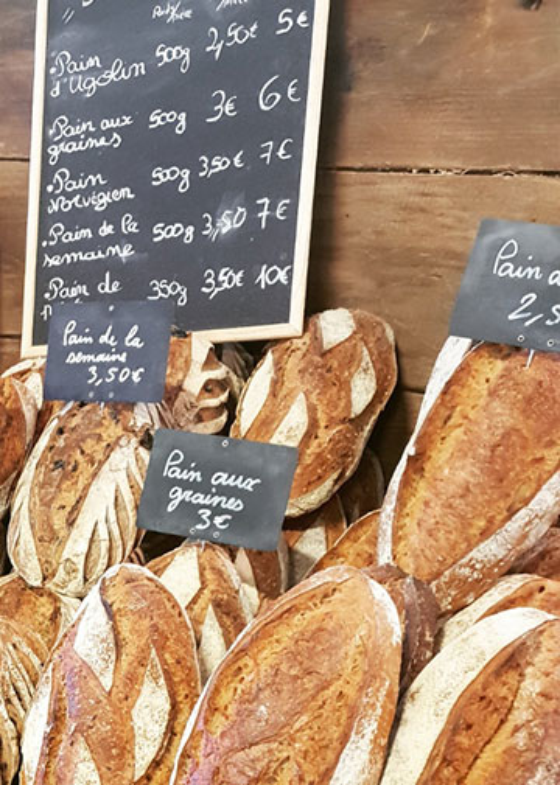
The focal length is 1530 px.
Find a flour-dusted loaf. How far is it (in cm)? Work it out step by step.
Pixel: (321, 398)
Opposite edges: (287, 513), (357, 311)
Apparent span = √((357 − 287)² + (513 − 311)²) = 214 px
Real span ≈ 17.7 cm
Distance = focal length × real span / apparent span = 1530 × 17.7 / 214 = 126.5 cm
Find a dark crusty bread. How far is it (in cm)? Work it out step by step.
Pixel: (301, 692)
Opposite edges: (212, 784), (389, 597)
Apparent span = √((389 − 212)² + (784 − 597)²) = 257 px
Real span ≈ 16.3 cm
Distance = focal length × real span / apparent span = 1530 × 16.3 / 257 = 97.0 cm
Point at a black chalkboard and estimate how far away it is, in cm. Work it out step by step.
Pixel: (217, 488)
Opposite edges: (145, 482), (288, 496)
Apparent span = √((288 − 145)² + (496 − 482)²) = 144 px
Real span ≈ 10.8 cm
Distance = focal length × real span / apparent span = 1530 × 10.8 / 144 = 114.8 cm
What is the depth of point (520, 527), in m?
1.068
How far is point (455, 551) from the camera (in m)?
1.062
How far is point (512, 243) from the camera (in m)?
1.107
